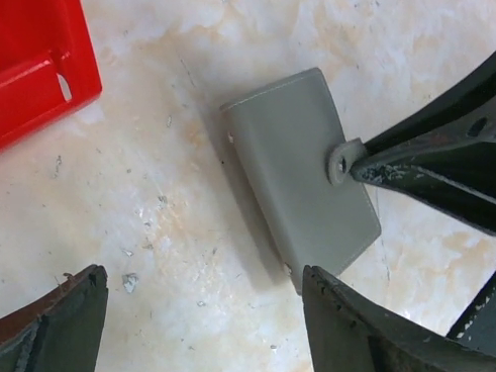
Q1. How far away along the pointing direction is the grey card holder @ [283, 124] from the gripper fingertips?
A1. 3.9 in.

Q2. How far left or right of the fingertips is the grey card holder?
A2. Right: 1.6 in.

